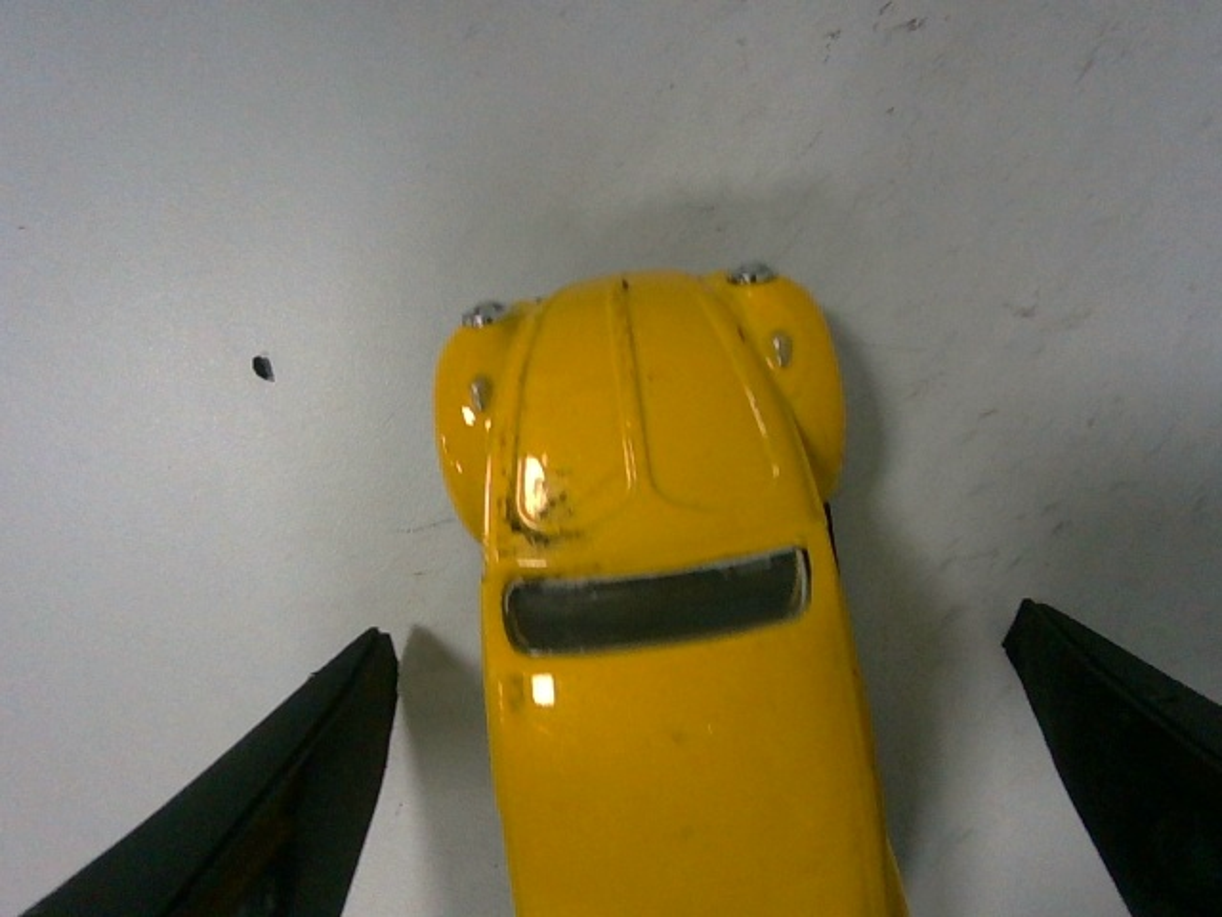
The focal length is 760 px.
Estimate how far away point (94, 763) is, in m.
0.104
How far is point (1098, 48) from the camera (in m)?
0.101
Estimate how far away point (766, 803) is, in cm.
7.2
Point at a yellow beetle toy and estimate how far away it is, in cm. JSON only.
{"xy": [642, 425], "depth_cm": 7.6}
